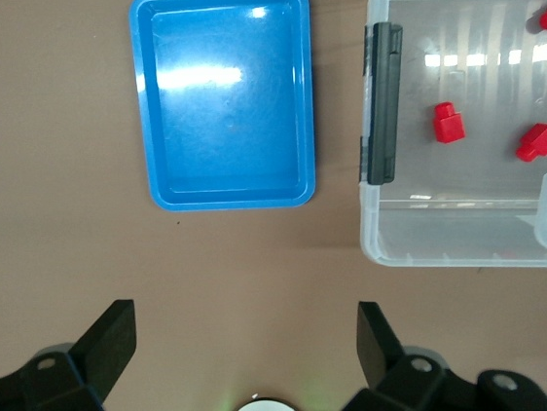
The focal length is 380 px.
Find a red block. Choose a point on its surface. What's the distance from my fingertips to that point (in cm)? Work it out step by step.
Where the fingertips would meet: pixel (246, 324), depth ≈ 16.4 cm
Red block: pixel (449, 123), depth ≈ 54.9 cm
Forward = object depth - fingertip depth = 54.9 - 16.4 = 38.5 cm
Right of the fingertips ≈ 27.3 cm
Down from the fingertips ≈ -14.7 cm
Distance = √(forward² + right² + down²) = √(38.5² + 27.3² + (-14.7)²) = 49.4 cm
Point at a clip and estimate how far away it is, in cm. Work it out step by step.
Pixel: (381, 104)
Edges: (379, 185), (387, 23)
Size in the image = √((387 - 379)² + (185 - 23)²) = 162 px
Actual size ≈ 17.7 cm
Distance from the camera = focal length × actual size / size in the image = 380 × 17.7 / 162 = 41.5 cm
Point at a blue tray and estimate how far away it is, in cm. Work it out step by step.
Pixel: (151, 119)
Edges: (139, 102), (313, 92)
Size in the image = √((313 - 139)² + (102 - 92)²) = 174 px
Actual size ≈ 26.7 cm
Distance from the camera = focal length × actual size / size in the image = 380 × 26.7 / 174 = 58.3 cm
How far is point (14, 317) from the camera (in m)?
0.698
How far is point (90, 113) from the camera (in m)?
0.610
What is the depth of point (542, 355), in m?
0.667
